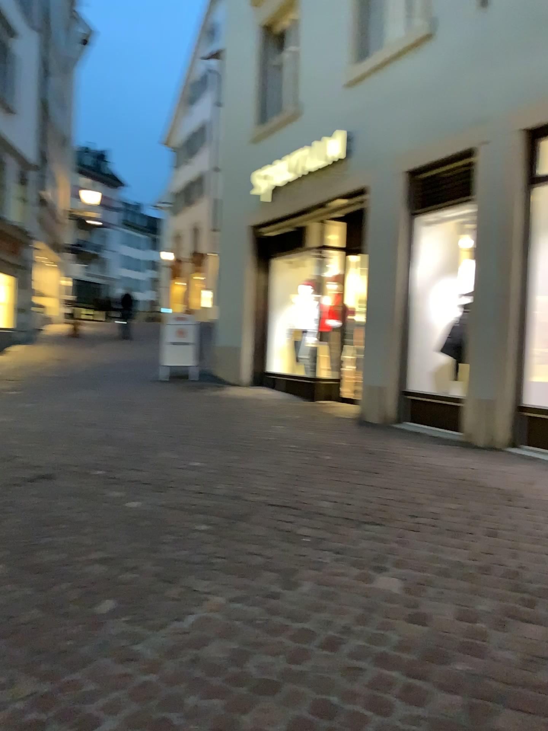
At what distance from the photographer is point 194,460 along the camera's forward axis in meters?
4.80

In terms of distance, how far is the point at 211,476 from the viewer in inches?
171

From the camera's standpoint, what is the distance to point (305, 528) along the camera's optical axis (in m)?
3.31

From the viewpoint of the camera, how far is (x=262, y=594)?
8.55 feet

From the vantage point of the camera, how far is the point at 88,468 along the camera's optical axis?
464cm

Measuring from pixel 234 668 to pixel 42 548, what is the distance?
1526 mm

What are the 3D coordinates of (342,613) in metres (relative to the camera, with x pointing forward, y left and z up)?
(2.42, -0.28, -1.02)

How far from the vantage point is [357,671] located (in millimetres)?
2051

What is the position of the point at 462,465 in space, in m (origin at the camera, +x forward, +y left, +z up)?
(4.48, -1.40, -0.80)

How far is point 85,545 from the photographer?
3.19 m

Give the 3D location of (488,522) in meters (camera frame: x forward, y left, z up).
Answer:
(3.28, -1.16, -0.89)

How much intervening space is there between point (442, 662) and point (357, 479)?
208 cm

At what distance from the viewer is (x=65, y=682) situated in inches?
80.9

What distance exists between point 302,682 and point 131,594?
3.14 feet

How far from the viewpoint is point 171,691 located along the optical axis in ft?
6.55

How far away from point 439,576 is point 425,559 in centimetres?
18

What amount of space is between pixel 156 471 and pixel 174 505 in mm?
811
